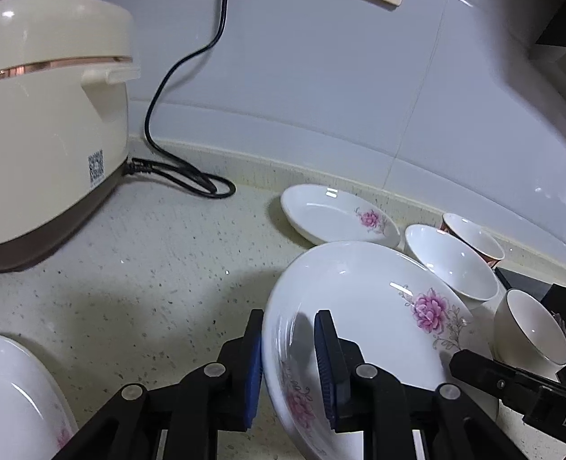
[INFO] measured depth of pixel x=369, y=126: 35 centimeters.
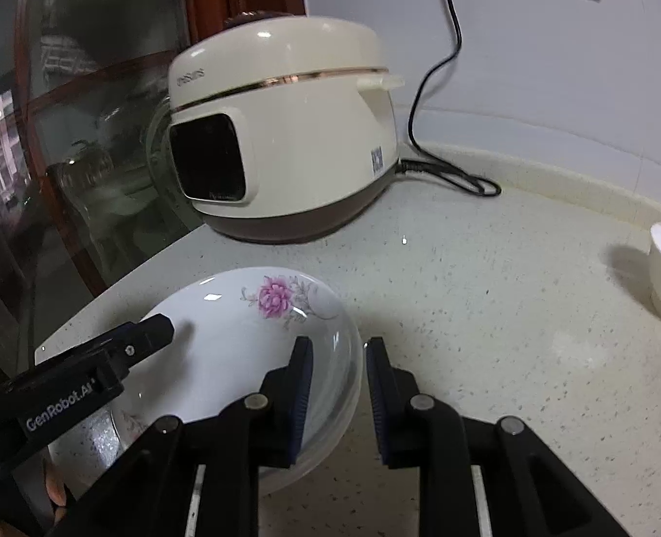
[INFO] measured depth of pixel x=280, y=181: 24 centimeters.
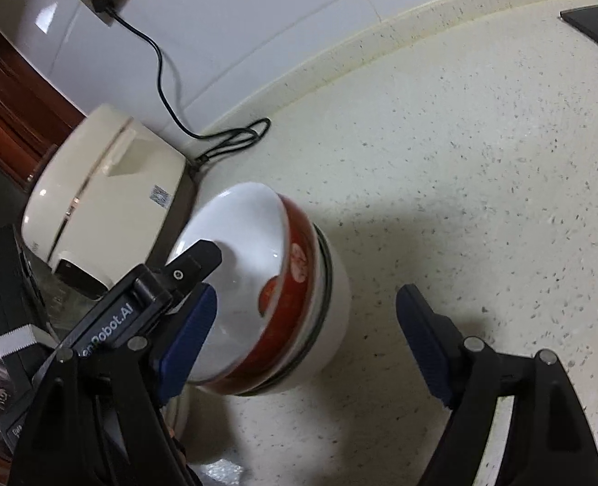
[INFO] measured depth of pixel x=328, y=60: 32 centimeters.
